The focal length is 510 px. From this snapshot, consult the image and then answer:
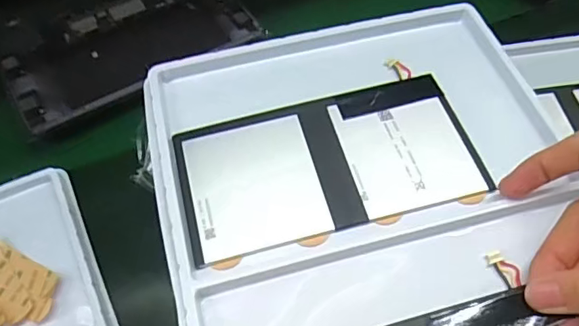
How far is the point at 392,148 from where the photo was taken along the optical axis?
1.015ft

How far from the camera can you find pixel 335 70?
37.2 centimetres

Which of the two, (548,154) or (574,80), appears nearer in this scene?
(548,154)

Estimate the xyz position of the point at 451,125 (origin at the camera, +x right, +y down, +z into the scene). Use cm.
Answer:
(10.1, -2.3, 31.8)

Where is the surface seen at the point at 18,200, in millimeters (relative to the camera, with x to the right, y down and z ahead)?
(-234, 32, 439)

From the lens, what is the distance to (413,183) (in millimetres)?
296

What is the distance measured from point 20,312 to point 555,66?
545 mm

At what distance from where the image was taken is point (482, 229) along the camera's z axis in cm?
28.2

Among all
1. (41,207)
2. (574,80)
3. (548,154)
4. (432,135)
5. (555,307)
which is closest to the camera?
(555,307)

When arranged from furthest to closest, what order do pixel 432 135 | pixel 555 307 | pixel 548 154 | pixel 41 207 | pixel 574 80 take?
pixel 574 80, pixel 41 207, pixel 432 135, pixel 548 154, pixel 555 307

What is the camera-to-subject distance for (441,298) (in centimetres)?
26.5

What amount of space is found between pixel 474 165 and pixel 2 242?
37.0 centimetres

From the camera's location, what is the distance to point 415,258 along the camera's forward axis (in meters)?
0.28

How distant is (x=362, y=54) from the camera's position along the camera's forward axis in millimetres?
367

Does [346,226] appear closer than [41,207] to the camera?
Yes

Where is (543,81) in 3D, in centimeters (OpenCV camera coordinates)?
(25.8, -8.2, 51.8)

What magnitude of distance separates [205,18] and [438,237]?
0.40m

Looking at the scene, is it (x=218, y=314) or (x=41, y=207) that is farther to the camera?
(x=41, y=207)

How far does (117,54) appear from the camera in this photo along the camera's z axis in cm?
54.8

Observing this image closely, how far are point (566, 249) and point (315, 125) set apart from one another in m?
0.15

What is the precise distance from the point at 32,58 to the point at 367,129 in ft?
1.28

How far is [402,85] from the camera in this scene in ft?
1.12

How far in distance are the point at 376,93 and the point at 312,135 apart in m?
0.06
